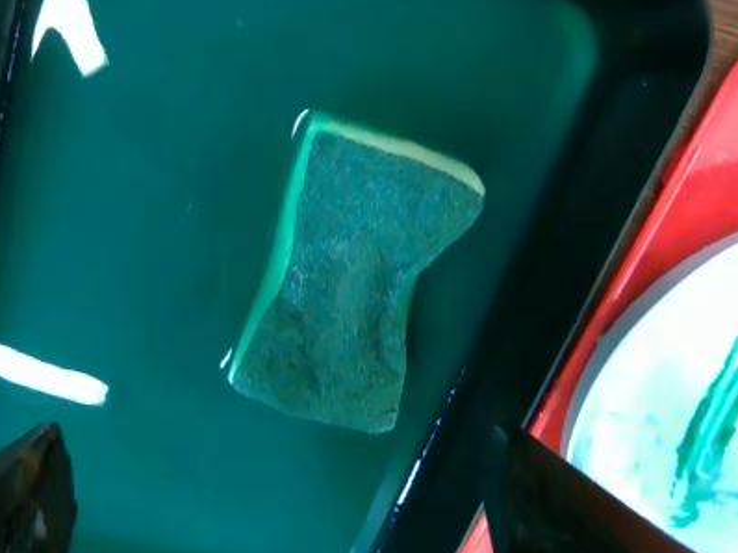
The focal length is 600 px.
1. Is it a move to the right to line the TCP up with the red tray at (733, 167)?
Yes.
2. For the fingers to point straight at the dark green tray at (151, 128), how much horizontal and vertical travel is needed?
Left: 1.6 inches; up: 0.8 inches.
3. Is the sponge at (353, 268) to the gripper's left or to its right?
Right.
4. fingertips to the dark green tray at (151, 128), forward component along the approach axis only?
4.6 inches.
5. In the direction the gripper is pointing, how far off is the red tray at (733, 167)?
4.6 inches.
6. What distance is the sponge at (353, 268) from the camera at?
7.0 inches.
